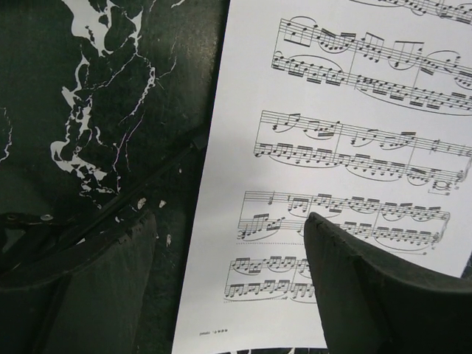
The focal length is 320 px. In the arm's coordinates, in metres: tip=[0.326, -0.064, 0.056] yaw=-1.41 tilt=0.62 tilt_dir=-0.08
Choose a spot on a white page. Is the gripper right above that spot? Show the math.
White page: pixel (462, 125)
Where the gripper would land: (218, 190)
Gap right in the image ≈ 0.157 m
Gap up in the image ≈ 0.036 m
Image right, in the arm's axes = (cos(yaw), sin(yaw)) = (cos(-1.41), sin(-1.41)) = (0.160, -0.987)
Image up, in the arm's axes = (-sin(yaw), cos(yaw)) = (0.987, 0.160)
Move = gap right × image right + gap up × image up = 0.157 × (0.160, -0.987) + 0.036 × (0.987, 0.160) = (0.061, -0.149) m
Goal = tip + move = (0.326, -0.064) + (0.061, -0.149) = (0.387, -0.213) m
Length of the move = √(0.061² + (-0.149)²) = 0.161 m
Lined up (within 0.02 m)? 0.161 ≥ 0.02, so no
